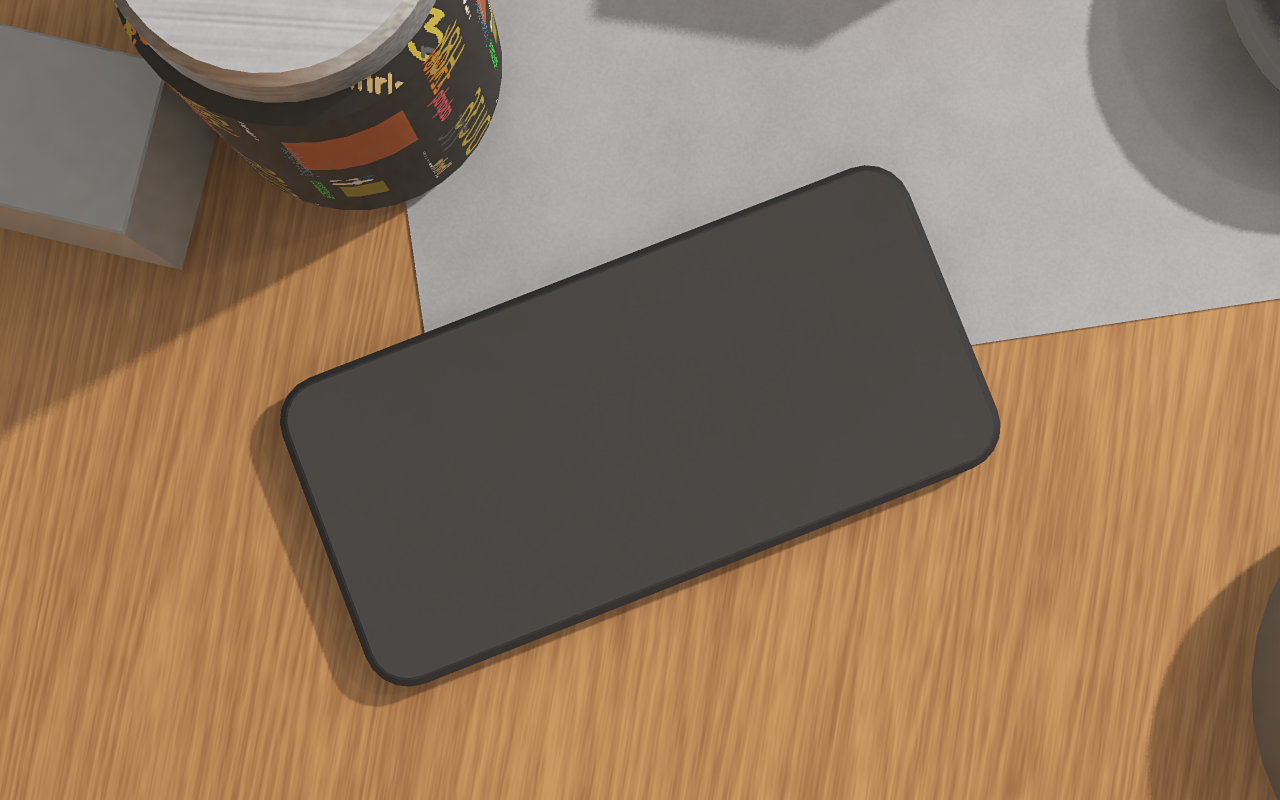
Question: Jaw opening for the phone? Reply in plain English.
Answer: Probably around 73 millimetres.

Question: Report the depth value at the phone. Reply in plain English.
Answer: The camera is 414 millimetres from the phone.

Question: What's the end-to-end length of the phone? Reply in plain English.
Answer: close to 152 millimetres

